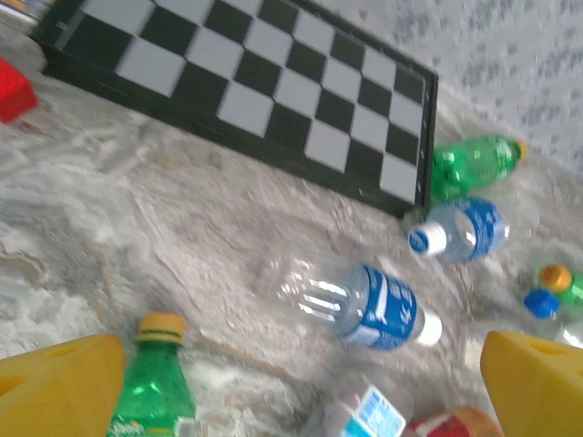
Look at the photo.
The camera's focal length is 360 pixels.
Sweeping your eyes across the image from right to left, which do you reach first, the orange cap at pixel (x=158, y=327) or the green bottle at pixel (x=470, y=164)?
The green bottle.
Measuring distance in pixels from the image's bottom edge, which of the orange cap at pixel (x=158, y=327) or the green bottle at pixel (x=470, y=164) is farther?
The green bottle.
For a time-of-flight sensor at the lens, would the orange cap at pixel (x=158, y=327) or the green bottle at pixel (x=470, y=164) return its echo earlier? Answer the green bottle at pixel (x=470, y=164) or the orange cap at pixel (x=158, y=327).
The orange cap.
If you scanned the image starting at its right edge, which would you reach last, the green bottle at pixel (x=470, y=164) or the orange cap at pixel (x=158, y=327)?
The orange cap.
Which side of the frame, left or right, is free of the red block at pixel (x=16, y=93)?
Right.
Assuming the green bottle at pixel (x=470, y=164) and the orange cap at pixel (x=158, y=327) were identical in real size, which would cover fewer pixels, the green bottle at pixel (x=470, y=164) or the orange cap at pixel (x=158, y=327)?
The green bottle.
